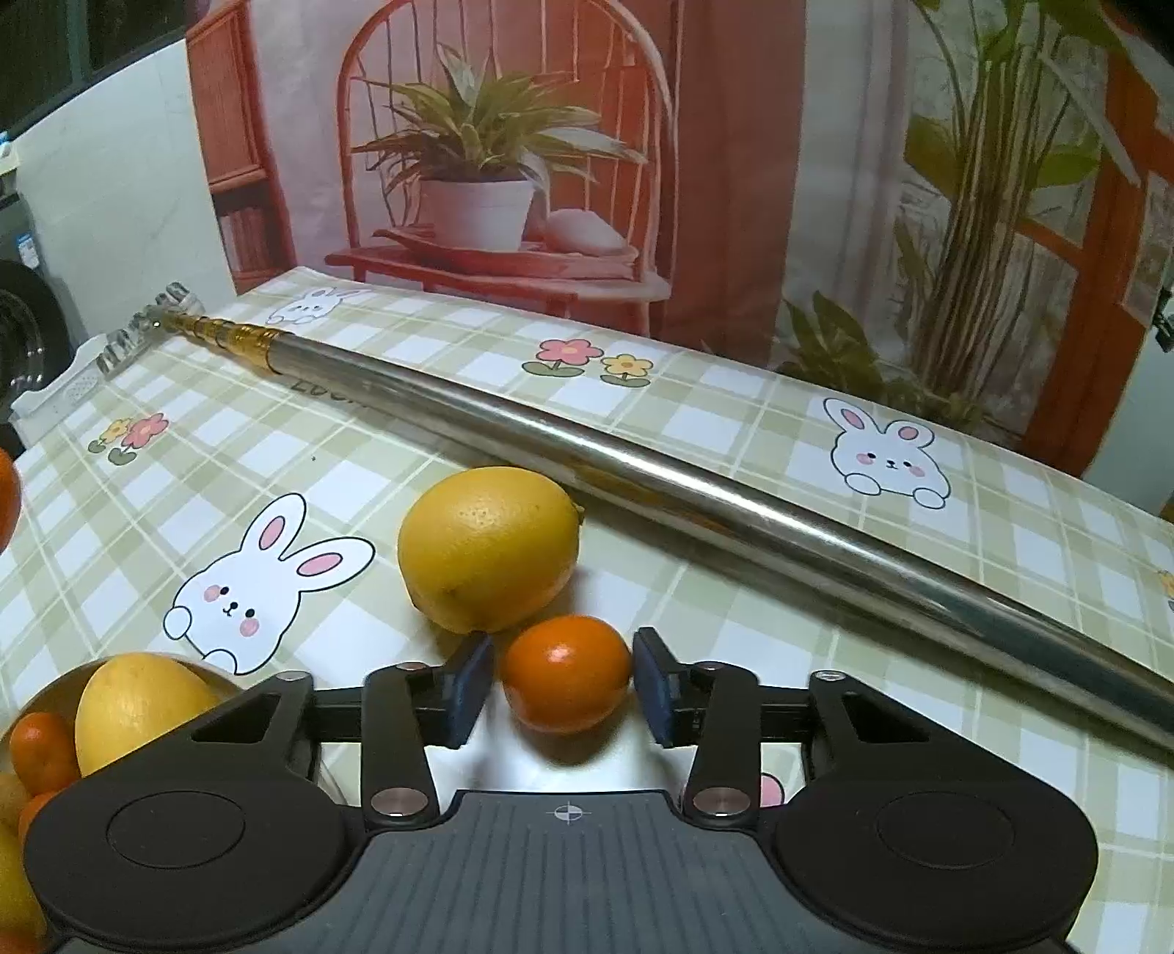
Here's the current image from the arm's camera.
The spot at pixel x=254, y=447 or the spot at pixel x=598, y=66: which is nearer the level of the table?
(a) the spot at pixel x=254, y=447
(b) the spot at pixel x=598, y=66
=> (a) the spot at pixel x=254, y=447
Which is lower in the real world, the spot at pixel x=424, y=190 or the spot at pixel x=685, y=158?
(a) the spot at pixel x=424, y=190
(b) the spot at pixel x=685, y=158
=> (a) the spot at pixel x=424, y=190
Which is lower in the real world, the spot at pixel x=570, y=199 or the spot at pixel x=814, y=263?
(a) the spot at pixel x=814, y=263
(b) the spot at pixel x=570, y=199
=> (a) the spot at pixel x=814, y=263
